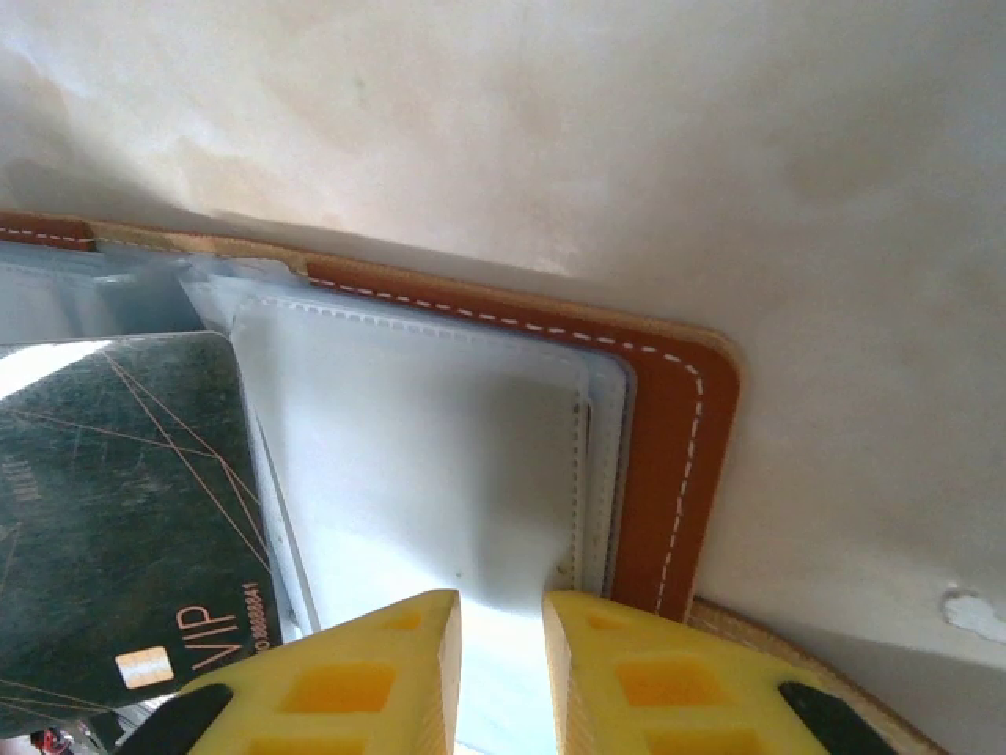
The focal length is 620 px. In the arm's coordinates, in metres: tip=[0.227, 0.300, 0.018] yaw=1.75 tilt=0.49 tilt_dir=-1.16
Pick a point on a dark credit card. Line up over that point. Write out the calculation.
Dark credit card: pixel (110, 504)
Where the gripper would land: (517, 601)
Error right in the image ≈ -0.068 m
Error up in the image ≈ 0.008 m
Image right, in the arm's axes = (cos(yaw), sin(yaw)) = (cos(1.75), sin(1.75)) = (-0.178, 0.984)
Image up, in the arm's axes = (-sin(yaw), cos(yaw)) = (-0.984, -0.178)
Move = error right × image right + error up × image up = -0.068 × (-0.178, 0.984) + 0.008 × (-0.984, -0.178) = (0.004, -0.068) m
New position = tip + move = (0.227, 0.300) + (0.004, -0.068) = (0.231, 0.232) m
Distance to move = √(0.004² + (-0.068)²) = 0.068 m
Lined up before moving (within 0.02 m)? 0.068 ≥ 0.02, so no
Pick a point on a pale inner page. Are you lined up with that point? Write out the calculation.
Pale inner page: pixel (426, 456)
Where the gripper would land: (517, 601)
Error right in the image ≈ -0.014 m
Error up in the image ≈ 0.024 m
Image right, in the arm's axes = (cos(yaw), sin(yaw)) = (cos(1.75), sin(1.75)) = (-0.178, 0.984)
Image up, in the arm's axes = (-sin(yaw), cos(yaw)) = (-0.984, -0.178)
Move = error right × image right + error up × image up = -0.014 × (-0.178, 0.984) + 0.024 × (-0.984, -0.178) = (-0.021, -0.018) m
New position = tip + move = (0.227, 0.300) + (-0.021, -0.018) = (0.206, 0.282) m
Distance to move = √((-0.021)² + (-0.018)²) = 0.028 m
Lined up (within 0.02 m)? 0.028 ≥ 0.02, so no
